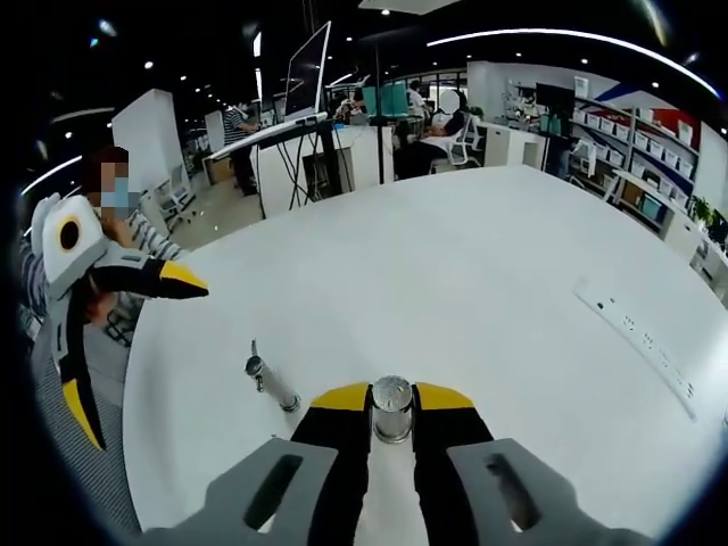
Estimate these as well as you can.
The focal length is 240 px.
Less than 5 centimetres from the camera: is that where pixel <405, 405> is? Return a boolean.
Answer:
False
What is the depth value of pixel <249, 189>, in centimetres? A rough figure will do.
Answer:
About 293 centimetres
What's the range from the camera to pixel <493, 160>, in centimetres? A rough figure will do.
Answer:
About 280 centimetres
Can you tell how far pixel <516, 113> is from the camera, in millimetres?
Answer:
About 3182 millimetres
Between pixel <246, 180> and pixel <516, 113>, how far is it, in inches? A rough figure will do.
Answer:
About 189 inches
